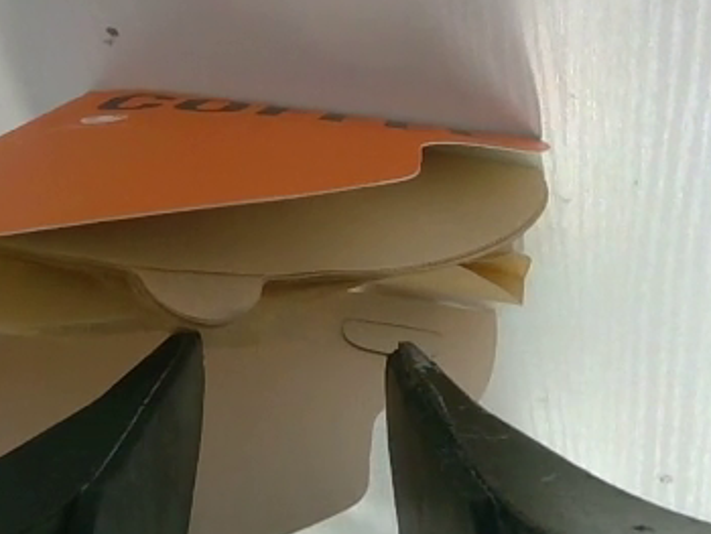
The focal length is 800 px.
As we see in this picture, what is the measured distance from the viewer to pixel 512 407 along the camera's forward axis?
0.26 meters

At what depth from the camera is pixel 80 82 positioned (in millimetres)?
214

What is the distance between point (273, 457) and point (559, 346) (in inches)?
4.57

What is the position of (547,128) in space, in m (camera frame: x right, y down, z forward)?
(0.049, -0.036, 0.209)

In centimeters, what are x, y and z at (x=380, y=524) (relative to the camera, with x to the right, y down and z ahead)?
(0.9, 9.5, 29.5)

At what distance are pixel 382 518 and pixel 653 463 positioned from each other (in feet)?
0.31

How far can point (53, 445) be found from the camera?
0.09m

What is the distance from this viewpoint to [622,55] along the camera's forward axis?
7.77 inches

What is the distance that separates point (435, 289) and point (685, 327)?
7.5cm

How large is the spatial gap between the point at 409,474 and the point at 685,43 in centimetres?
13.2

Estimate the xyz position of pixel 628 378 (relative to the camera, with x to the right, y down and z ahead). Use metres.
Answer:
(0.082, 0.034, 0.248)

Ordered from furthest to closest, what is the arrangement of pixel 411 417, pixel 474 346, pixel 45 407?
1. pixel 474 346
2. pixel 45 407
3. pixel 411 417

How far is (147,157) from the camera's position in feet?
0.48

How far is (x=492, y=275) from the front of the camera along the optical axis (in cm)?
22.2

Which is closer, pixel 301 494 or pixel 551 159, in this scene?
pixel 301 494

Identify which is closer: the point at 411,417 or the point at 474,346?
the point at 411,417

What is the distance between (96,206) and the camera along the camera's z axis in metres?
0.12

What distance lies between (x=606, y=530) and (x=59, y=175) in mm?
106

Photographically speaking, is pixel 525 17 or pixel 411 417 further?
pixel 525 17

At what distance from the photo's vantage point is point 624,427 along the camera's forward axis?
0.847 ft

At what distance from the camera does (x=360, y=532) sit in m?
0.30

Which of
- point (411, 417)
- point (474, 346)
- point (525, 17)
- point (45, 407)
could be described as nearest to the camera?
point (411, 417)

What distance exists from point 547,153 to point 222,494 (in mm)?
122
